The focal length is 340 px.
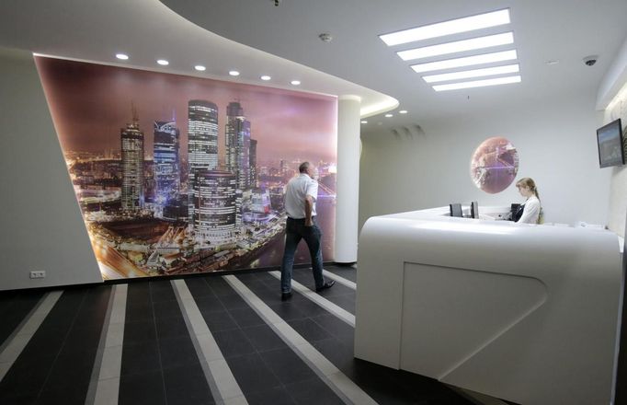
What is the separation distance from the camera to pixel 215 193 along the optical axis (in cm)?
549

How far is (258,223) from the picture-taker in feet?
19.3

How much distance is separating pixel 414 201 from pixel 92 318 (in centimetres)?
752

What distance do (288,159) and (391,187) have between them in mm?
4541

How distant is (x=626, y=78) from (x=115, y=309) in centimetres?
643

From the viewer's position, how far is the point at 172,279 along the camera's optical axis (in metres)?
5.32

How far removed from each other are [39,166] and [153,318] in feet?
8.61

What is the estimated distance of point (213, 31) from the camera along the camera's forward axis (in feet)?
10.7

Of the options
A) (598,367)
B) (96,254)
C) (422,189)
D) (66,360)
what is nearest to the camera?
(598,367)

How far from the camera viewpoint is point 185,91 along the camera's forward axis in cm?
527

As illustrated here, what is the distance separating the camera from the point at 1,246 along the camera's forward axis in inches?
173

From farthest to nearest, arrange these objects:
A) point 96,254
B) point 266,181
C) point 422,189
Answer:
point 422,189, point 266,181, point 96,254

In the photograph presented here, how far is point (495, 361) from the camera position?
7.80 ft

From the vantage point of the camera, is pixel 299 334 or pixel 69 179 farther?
pixel 69 179

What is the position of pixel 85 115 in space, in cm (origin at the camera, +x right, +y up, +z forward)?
(-315, 120, 476)

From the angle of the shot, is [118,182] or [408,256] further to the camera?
[118,182]

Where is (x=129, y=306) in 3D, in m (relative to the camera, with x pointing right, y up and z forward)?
(-2.21, -1.25, 4.13)

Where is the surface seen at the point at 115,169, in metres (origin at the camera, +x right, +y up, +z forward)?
(-2.84, 0.47, 4.94)

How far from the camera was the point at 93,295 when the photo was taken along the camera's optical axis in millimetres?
4500

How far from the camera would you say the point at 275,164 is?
235 inches

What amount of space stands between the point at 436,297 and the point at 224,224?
12.6 ft

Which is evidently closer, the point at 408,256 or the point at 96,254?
the point at 408,256

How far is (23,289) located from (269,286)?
10.5 ft
